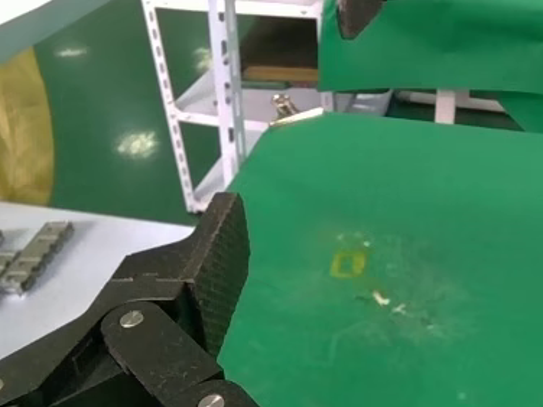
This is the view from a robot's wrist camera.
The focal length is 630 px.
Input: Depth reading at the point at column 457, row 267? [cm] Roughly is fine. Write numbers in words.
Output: Fifty-eight centimetres.
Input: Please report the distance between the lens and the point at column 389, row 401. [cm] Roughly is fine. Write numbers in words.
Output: Forty-eight centimetres.
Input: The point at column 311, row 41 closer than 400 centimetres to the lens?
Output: Yes.
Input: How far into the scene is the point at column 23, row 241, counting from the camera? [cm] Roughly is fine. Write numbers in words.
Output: Eighty-five centimetres.
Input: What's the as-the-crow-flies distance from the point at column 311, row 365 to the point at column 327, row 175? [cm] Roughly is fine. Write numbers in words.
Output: Twenty-seven centimetres.
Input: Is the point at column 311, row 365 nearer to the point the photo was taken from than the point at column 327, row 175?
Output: Yes.
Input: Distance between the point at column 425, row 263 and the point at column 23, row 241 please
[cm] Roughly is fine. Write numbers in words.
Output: Fifty-one centimetres.
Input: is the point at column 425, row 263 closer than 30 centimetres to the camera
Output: No.
